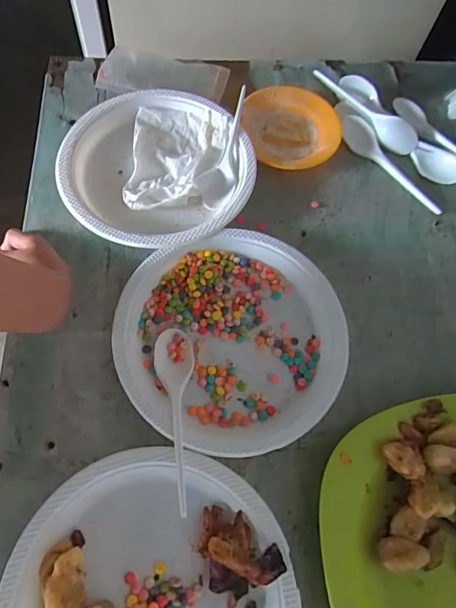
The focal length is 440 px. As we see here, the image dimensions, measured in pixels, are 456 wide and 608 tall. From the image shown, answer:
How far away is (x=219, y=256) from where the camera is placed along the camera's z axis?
1.444 ft

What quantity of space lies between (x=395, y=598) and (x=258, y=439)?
0.489 ft

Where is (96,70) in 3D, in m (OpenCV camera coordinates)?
(-0.164, -0.291, 0.526)

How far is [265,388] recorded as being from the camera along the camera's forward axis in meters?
0.406

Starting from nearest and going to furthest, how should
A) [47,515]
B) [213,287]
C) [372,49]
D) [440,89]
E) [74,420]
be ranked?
[47,515] → [74,420] → [213,287] → [440,89] → [372,49]

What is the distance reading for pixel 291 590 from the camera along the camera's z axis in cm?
33.4

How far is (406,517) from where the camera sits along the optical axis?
364 mm

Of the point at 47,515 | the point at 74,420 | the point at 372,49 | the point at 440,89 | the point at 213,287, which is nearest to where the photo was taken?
the point at 47,515

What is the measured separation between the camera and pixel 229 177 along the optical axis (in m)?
0.477

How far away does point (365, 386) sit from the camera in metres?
0.415

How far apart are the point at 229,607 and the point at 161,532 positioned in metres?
0.071

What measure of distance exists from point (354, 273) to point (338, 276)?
0.018m

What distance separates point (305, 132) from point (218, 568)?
449 mm

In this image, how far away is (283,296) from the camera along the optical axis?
44.0 centimetres

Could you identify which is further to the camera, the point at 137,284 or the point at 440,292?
the point at 440,292

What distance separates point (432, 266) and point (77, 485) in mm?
397

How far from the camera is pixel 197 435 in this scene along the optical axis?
1.219ft

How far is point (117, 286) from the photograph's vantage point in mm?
426

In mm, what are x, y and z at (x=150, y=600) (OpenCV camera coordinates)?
(-57, 214, 339)

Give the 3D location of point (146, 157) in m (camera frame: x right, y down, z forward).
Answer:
(-0.090, -0.163, 0.475)

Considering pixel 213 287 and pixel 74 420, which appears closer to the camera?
pixel 74 420

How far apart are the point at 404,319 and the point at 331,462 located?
165mm

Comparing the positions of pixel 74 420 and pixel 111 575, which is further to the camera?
pixel 74 420
